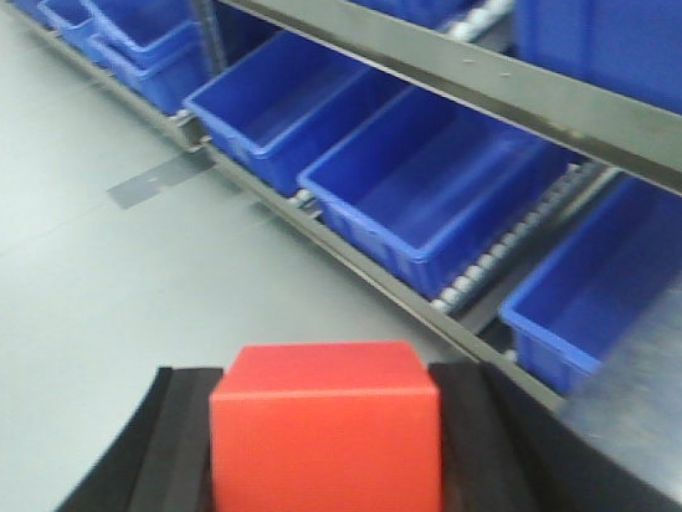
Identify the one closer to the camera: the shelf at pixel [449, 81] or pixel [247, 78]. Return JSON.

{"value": "shelf at pixel [449, 81]"}

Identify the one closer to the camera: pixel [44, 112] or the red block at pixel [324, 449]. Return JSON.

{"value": "red block at pixel [324, 449]"}

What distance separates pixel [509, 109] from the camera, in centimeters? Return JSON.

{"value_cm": 73.6}

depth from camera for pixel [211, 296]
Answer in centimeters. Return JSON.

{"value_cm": 142.5}

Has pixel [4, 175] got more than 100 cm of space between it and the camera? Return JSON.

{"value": true}

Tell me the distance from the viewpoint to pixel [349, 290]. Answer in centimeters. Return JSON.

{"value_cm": 155.0}

